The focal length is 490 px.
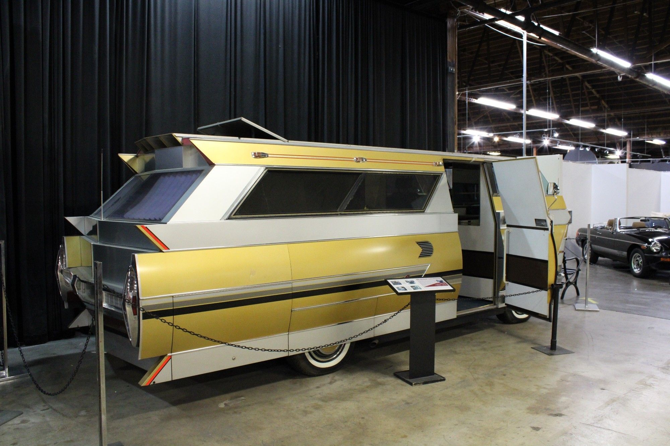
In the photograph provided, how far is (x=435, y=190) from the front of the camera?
5.53 meters

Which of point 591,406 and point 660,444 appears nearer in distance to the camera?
point 660,444

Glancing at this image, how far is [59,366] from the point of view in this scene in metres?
5.02

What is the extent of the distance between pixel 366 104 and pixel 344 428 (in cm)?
642

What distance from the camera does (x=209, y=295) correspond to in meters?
3.67

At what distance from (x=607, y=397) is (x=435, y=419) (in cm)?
170

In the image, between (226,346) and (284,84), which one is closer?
(226,346)

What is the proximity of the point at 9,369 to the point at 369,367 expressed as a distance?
365 cm

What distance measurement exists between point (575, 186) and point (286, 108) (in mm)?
11506

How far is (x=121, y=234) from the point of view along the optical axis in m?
3.92

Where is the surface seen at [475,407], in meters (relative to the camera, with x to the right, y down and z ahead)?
(1.18, 1.55, 4.09)

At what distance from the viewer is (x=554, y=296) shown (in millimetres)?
5645

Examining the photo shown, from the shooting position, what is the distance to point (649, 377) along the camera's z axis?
15.9 ft

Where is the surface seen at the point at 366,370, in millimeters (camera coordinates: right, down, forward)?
(317, 1497, 4922)

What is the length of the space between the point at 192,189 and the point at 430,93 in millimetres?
7507

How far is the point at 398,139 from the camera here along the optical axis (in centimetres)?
945

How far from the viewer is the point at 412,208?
5.31m

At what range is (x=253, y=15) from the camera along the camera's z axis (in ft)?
24.0

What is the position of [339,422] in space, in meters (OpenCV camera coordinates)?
(0.04, 1.56, 3.81)

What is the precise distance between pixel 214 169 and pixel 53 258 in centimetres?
322

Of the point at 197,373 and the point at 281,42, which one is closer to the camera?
the point at 197,373

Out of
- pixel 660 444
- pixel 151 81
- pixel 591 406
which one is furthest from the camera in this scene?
pixel 151 81

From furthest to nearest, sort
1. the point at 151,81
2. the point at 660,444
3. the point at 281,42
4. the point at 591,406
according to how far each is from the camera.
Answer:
1. the point at 281,42
2. the point at 151,81
3. the point at 591,406
4. the point at 660,444
